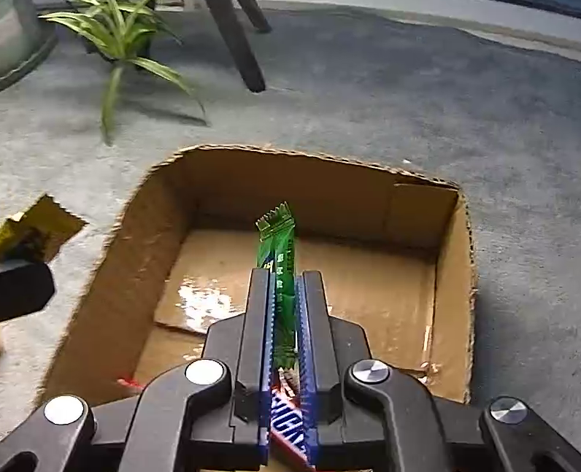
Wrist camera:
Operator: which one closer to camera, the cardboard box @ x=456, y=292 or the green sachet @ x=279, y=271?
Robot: The green sachet.
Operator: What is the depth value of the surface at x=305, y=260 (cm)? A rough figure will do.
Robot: About 27 centimeters.
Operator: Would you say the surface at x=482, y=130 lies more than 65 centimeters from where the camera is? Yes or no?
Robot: No.
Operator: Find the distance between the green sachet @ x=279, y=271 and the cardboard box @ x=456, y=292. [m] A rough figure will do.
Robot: About 0.11 meters.
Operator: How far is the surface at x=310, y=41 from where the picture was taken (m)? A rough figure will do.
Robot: About 0.40 meters.
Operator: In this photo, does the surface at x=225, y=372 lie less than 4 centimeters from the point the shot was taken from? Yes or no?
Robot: No.
